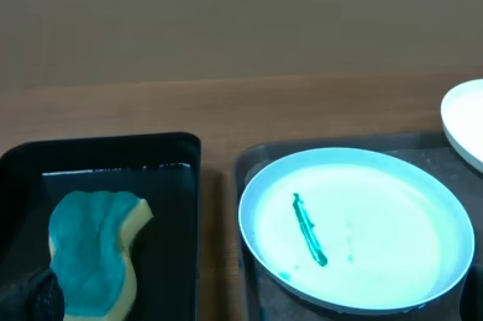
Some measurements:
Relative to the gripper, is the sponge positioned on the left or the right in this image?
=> Left.
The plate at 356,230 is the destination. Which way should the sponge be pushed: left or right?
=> Right.
